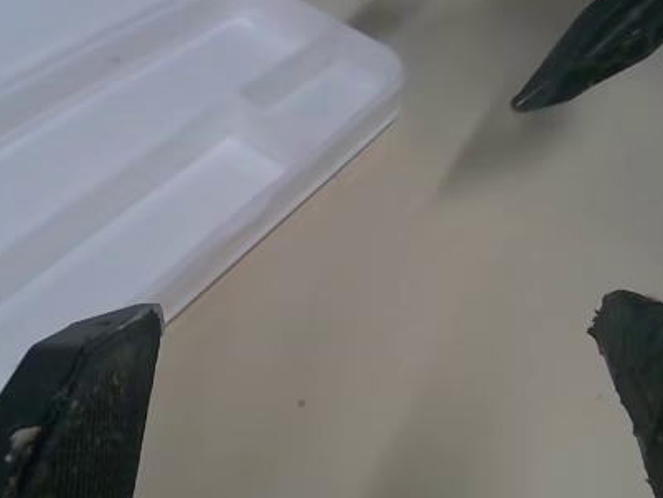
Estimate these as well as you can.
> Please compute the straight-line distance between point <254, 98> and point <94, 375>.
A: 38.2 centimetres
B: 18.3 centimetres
B: 18.3 centimetres
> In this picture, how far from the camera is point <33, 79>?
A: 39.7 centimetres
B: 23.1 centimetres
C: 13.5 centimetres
B: 23.1 centimetres
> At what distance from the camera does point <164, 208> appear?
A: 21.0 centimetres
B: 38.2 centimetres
A: 21.0 centimetres
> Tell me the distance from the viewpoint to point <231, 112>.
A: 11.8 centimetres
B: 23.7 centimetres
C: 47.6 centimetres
B: 23.7 centimetres
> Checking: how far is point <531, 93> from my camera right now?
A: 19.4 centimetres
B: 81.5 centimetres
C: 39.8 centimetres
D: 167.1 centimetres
A: 19.4 centimetres
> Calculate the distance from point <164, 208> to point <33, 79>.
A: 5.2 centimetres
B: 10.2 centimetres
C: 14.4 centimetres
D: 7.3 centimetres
D: 7.3 centimetres
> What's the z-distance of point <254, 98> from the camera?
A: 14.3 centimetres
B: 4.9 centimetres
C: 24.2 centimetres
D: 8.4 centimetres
C: 24.2 centimetres
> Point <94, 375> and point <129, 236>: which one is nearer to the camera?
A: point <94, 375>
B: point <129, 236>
A: point <94, 375>
